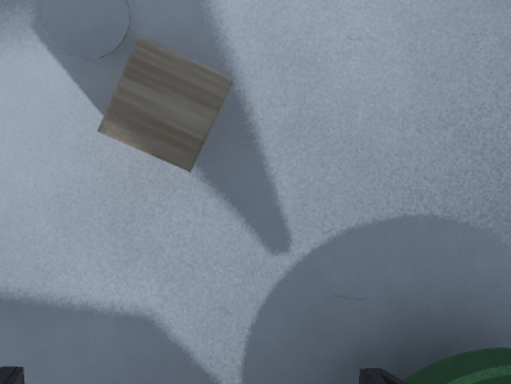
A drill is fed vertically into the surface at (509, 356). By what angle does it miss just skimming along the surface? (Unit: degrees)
About 7 degrees
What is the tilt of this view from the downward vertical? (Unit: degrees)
About 19 degrees
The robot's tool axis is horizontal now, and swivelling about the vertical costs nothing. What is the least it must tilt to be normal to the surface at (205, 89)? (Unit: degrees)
About 90 degrees
